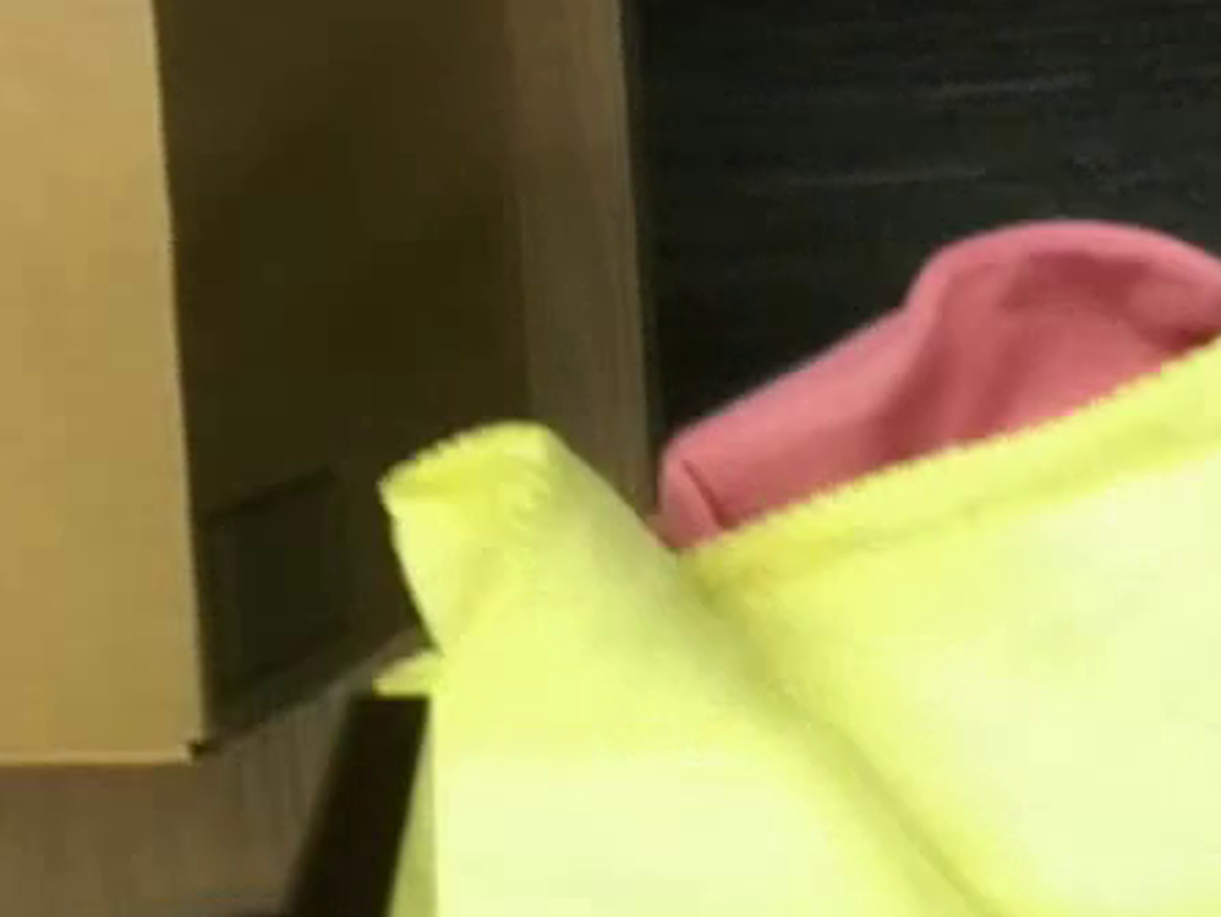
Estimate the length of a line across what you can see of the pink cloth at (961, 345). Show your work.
True size: about 7.1 cm
Edge pixels: (664, 454), (1214, 254)
Size in the image = sqrt((1214 - 664)^2 + (454 - 254)^2) = 585 px
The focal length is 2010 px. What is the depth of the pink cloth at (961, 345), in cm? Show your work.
Distance = focal length * true size / size in the image = 2010 * 7.1 / 585 = 24.4 cm
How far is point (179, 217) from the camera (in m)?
0.380
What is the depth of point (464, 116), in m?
0.575
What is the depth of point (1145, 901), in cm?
22.5
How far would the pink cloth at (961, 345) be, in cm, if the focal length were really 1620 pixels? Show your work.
Distance = focal length * true size / size in the image = 1620 * 7.1 / 585 = 19.7 cm
